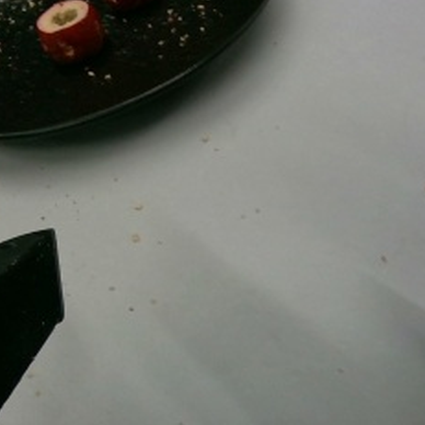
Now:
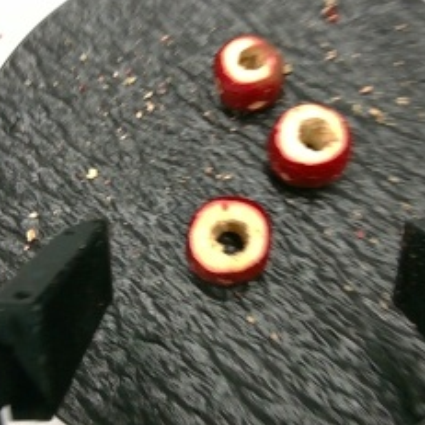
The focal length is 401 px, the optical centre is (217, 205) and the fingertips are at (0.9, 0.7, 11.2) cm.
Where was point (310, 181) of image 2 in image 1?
out of view
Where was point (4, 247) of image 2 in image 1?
out of view
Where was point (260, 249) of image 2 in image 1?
[83, 15]
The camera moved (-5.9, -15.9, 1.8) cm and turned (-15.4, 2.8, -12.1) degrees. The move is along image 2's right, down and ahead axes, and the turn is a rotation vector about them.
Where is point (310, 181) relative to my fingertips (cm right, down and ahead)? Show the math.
Same point in image 1: out of view, so can't triangulate
Depth by eye ~ 14.4 cm
Right of the camera = (x - centre x) * depth / focal length = (310 - 217) * 14.4 / 401 = 3.3 cm
Down from the camera = (y - centre y) * depth / focal length = (181 - 205) * 14.4 / 401 = -0.9 cm
From the fingertips = (right, down, depth) - fingertips = (3.3, -0.9, 14.4) - (0.9, 0.7, 11.2) = (2.4, -1.6, 3.2) cm
Between the fingers? no
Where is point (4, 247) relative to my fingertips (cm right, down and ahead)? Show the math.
Same point in image 1: out of view, so can't triangulate
Depth by eye ~ 14.4 cm
Right of the camera = (x - centre x) * depth / focal length = (4 - 217) * 14.4 / 401 = -7.6 cm
Down from the camera = (y - centre y) * depth / focal length = (247 - 205) * 14.4 / 401 = 1.5 cm
From the fingertips = (right, down, depth) - fingertips = (-7.6, 1.5, 14.4) - (0.9, 0.7, 11.2) = (-8.5, 0.8, 3.2) cm
Between the fingers? no
